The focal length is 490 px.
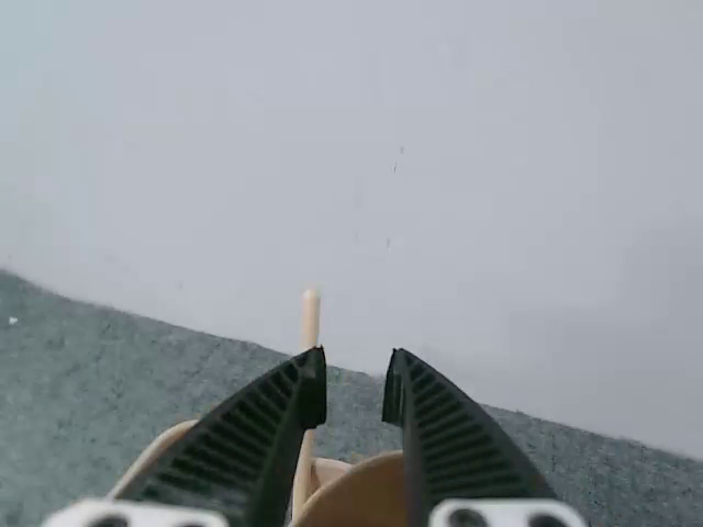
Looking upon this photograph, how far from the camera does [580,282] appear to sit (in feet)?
1.08

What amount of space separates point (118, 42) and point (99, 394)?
10.24 inches

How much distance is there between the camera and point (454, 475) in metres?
0.08

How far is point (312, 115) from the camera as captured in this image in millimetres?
315

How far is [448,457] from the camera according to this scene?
87mm

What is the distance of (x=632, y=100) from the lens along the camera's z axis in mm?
247

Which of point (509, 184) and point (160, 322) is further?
point (160, 322)

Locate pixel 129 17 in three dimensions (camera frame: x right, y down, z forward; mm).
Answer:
(-145, -154, 310)

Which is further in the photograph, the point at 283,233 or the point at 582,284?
the point at 283,233

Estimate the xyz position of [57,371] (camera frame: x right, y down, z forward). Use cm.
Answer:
(-25.1, 8.9, 41.0)

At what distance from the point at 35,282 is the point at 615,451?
0.54m

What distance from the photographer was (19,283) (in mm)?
505

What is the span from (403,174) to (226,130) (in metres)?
0.13

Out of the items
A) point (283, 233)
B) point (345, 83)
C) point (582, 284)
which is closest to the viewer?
point (345, 83)

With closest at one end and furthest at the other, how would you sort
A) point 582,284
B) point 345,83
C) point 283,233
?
point 345,83 < point 582,284 < point 283,233

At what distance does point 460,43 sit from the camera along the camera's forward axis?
0.845 ft

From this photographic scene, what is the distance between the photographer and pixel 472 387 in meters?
0.39

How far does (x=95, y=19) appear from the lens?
0.32 m

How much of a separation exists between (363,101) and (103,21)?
0.579 feet

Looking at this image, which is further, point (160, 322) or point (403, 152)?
point (160, 322)

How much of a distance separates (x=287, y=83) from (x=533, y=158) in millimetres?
155

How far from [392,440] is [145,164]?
0.28 metres

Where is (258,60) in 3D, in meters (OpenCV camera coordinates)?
(-0.063, -0.124, 0.302)
